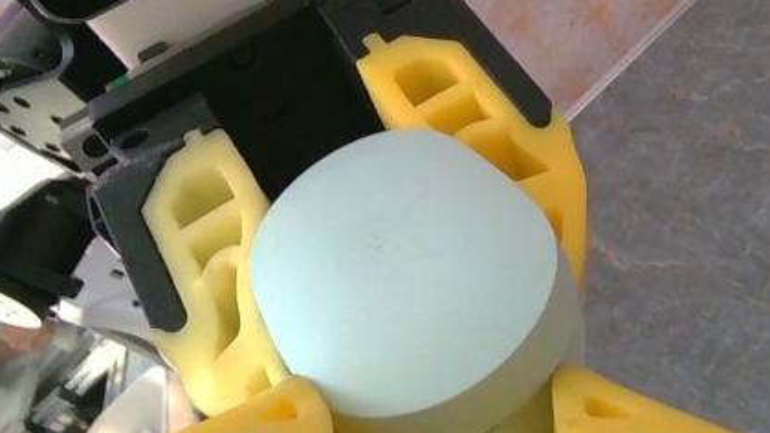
depth of the pale green charging case at (409, 292)
a: 5.3 centimeters
b: 3.1 centimeters
c: 9.0 centimeters
=> c
Is the arm lined up on the pale green charging case at (409, 292), give or take 3 centimeters?
a: No
b: Yes
=> b
